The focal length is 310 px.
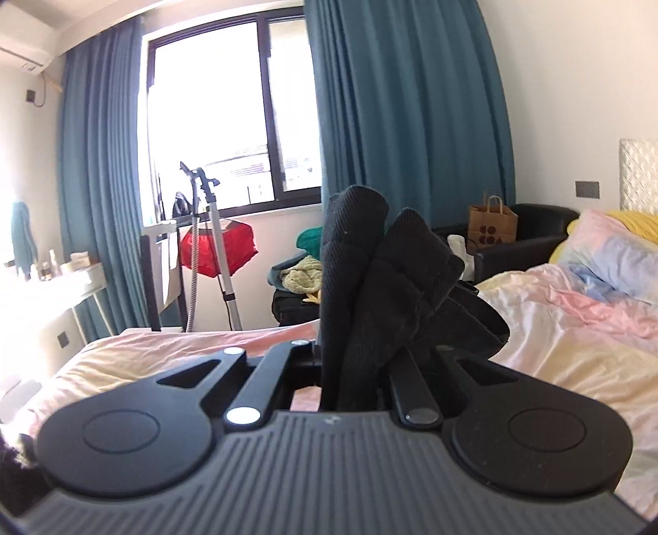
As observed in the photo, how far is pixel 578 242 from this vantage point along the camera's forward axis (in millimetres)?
813

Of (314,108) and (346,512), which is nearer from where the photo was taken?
(346,512)

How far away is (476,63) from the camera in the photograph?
1655 millimetres

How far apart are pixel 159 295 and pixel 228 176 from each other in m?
1.09

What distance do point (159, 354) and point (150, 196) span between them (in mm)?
1553

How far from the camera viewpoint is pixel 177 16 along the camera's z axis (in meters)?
1.47

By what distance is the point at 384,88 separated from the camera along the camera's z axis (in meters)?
1.65

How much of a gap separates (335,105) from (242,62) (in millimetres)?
819

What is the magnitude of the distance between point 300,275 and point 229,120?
118.5 cm

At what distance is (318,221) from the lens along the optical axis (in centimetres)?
186.1

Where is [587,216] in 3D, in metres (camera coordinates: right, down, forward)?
(0.930, -0.145, 0.841)

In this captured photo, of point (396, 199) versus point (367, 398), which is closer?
point (367, 398)

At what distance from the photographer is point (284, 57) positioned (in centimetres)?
176.0

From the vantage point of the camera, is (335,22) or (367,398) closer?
(367,398)

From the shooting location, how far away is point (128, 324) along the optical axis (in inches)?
68.16

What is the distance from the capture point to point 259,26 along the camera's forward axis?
66.64 inches

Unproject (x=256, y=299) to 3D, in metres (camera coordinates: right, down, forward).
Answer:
(-0.490, 0.270, 1.851)
